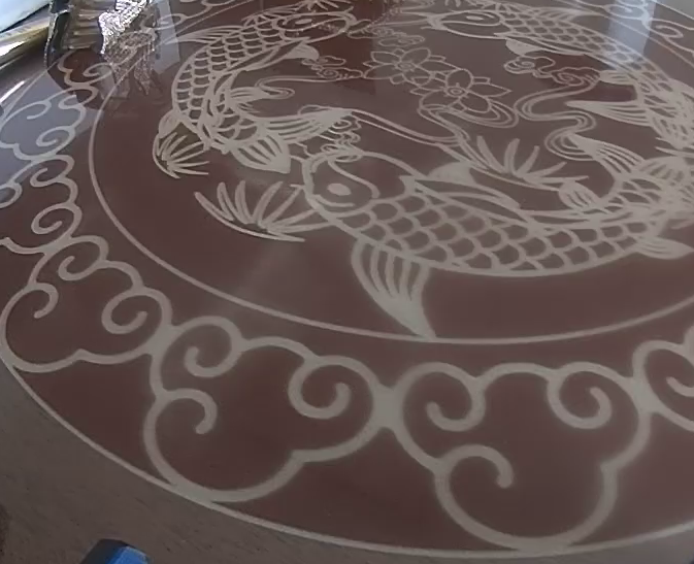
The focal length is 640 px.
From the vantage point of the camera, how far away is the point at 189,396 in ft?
0.454

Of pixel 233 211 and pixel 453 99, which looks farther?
pixel 453 99

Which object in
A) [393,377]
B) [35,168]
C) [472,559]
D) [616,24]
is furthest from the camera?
[616,24]

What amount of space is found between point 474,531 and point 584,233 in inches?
3.58

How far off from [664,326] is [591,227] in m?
0.037

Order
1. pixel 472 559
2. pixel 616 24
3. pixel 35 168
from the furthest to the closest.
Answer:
pixel 616 24 → pixel 35 168 → pixel 472 559

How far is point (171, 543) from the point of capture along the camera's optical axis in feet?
0.375

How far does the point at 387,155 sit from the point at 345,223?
34mm

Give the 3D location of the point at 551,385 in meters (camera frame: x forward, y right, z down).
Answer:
(0.132, 0.044, 0.022)

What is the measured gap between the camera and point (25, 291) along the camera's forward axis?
16.8cm

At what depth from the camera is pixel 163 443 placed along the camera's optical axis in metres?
0.130

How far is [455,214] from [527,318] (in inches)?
1.58

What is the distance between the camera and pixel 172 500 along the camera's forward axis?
0.121 meters

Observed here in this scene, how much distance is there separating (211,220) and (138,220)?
0.079ft

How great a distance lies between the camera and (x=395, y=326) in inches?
5.79

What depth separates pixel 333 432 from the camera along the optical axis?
129 millimetres

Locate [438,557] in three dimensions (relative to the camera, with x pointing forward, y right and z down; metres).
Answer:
(0.109, 0.016, 0.051)

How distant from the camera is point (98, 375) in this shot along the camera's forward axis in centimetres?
14.5

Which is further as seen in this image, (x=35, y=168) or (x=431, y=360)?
(x=35, y=168)

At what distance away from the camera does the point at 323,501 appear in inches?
4.66

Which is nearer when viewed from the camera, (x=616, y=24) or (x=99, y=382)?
(x=99, y=382)

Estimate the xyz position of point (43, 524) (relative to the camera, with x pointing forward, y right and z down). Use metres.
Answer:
(0.119, -0.067, 0.049)

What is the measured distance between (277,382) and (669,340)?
0.305 ft
